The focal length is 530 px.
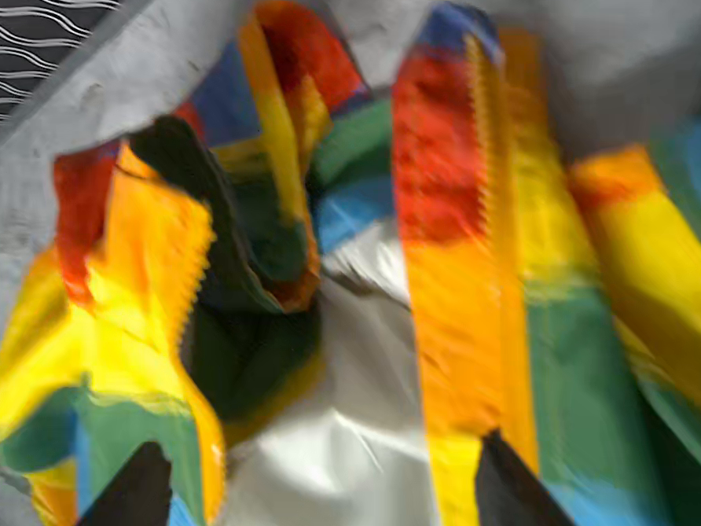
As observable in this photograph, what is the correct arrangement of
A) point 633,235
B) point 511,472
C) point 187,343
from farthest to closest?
1. point 187,343
2. point 633,235
3. point 511,472

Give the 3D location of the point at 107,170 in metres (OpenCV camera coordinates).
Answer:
(-0.091, -0.033, 0.189)

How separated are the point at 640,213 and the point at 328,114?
143mm

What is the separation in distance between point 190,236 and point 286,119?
0.109 m

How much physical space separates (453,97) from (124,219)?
11.4 centimetres

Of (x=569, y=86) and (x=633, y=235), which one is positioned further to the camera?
(x=569, y=86)

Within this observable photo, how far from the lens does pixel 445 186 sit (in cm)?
16.6

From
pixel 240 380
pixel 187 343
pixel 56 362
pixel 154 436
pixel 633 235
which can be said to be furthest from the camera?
pixel 240 380

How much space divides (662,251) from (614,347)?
0.028 m

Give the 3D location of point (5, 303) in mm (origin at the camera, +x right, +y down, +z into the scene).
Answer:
(-400, 41, 603)

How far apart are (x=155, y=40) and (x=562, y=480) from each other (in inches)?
13.30

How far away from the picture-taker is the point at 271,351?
25.2 cm

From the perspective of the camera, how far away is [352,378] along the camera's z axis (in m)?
0.200

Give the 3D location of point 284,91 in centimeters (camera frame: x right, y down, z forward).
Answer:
(-3.4, -8.0, 25.2)

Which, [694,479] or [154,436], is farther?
[154,436]

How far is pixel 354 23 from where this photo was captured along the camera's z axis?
240 mm

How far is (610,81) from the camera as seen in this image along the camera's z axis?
176 mm

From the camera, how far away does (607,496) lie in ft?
0.512

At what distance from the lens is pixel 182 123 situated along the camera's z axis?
20.3 cm

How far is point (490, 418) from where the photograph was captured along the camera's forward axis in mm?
166

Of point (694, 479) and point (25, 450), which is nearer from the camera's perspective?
point (694, 479)

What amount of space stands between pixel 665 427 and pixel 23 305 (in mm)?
246

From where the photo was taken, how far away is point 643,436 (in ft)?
0.508
